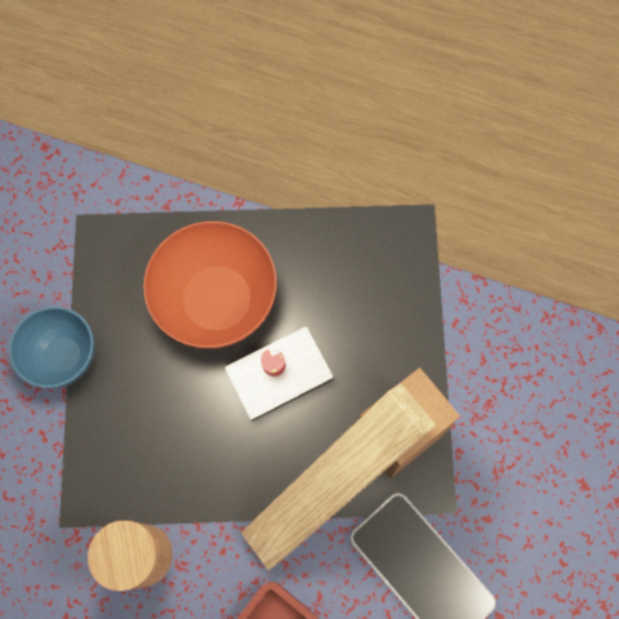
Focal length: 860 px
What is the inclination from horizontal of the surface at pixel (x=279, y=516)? ~45 degrees
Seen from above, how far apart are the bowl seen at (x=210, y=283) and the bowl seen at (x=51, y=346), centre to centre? ~0.172m
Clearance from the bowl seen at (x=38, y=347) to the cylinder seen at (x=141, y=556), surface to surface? ~0.153m
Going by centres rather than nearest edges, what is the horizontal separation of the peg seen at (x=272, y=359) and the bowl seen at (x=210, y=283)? ~0.099m
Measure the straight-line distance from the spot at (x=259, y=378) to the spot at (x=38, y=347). ~0.236m
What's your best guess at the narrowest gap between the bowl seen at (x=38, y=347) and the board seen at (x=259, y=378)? ~0.133m
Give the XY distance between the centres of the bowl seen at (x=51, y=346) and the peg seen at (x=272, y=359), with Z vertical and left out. ~0.224m
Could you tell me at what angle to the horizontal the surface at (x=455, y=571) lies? ~0 degrees
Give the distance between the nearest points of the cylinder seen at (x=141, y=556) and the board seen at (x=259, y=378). ~0.139m
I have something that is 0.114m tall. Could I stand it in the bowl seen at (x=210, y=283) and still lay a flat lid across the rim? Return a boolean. false
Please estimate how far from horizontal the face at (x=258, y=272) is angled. ~53 degrees
